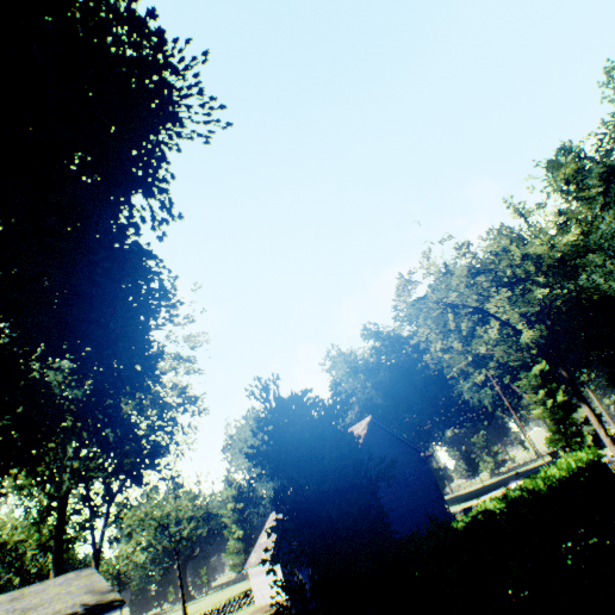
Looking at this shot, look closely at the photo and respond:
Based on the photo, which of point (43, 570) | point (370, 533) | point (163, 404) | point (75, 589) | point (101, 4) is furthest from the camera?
point (43, 570)

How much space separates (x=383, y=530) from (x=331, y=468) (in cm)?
222

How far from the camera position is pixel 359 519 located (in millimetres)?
9969

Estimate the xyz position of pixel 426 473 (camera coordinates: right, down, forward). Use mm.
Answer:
(11226, 15823, 36671)

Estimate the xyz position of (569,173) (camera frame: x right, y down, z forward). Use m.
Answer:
(19.42, -9.95, 28.64)

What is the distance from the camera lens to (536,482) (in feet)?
77.6

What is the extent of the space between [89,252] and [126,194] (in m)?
5.41

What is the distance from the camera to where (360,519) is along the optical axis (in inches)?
393

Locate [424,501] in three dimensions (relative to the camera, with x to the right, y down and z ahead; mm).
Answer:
(10461, 17348, 34548)

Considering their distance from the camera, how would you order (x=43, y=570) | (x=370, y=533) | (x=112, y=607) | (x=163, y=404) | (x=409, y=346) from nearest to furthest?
(x=370, y=533), (x=112, y=607), (x=163, y=404), (x=43, y=570), (x=409, y=346)

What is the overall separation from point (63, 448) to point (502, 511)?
21704mm

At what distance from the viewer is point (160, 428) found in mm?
34934

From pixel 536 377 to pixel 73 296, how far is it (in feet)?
186

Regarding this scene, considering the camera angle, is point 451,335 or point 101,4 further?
point 451,335

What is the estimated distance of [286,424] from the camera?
12339 millimetres

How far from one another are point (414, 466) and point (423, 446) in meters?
36.9

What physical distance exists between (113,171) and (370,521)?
10.6m

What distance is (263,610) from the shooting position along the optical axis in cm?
3444

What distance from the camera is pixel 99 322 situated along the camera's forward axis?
44.7 feet

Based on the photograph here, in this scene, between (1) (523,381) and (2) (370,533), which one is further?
(1) (523,381)

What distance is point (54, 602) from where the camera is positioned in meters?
16.6

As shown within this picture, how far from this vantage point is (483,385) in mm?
69059

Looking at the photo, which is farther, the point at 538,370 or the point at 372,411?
the point at 372,411
